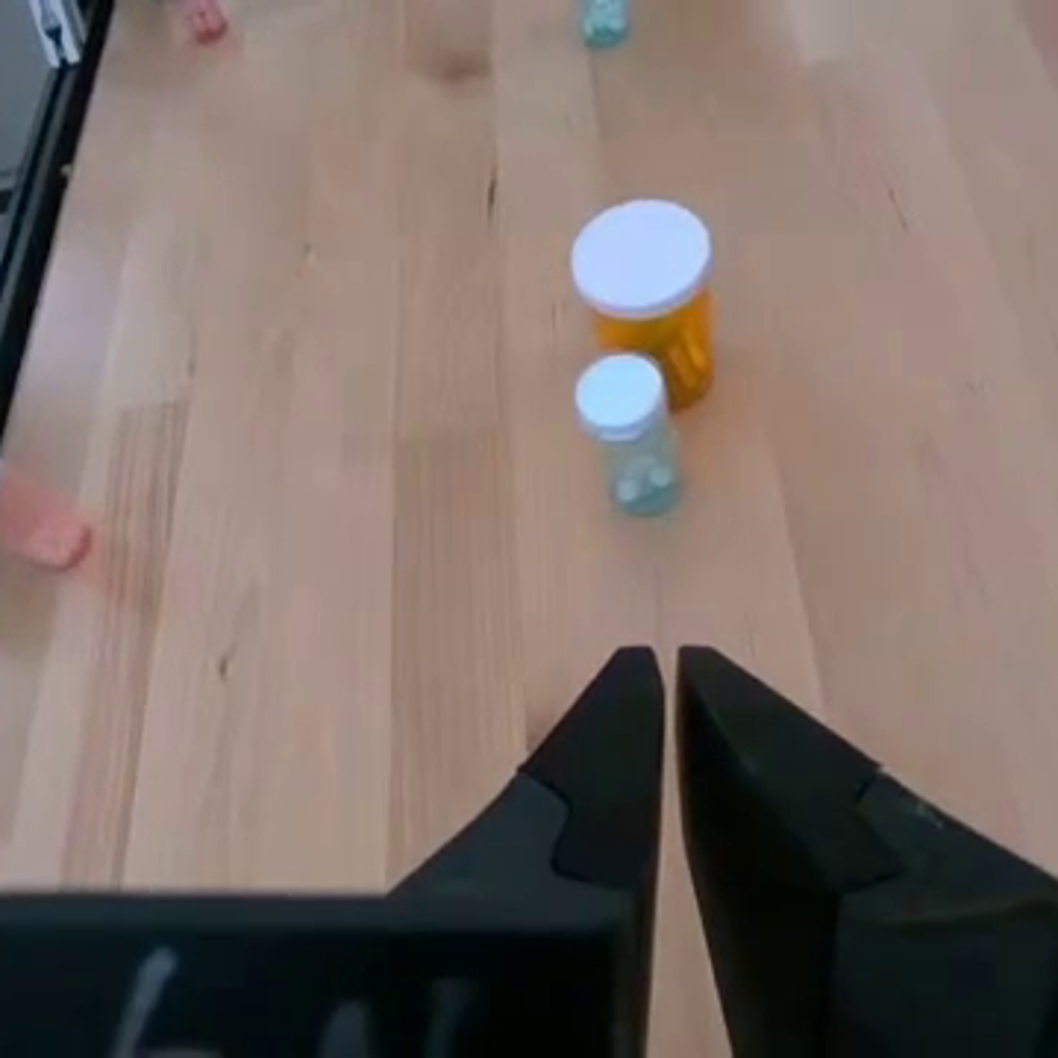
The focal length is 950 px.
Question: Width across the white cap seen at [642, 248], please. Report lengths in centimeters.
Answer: 4.5 cm

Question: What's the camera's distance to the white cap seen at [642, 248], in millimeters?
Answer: 305 mm

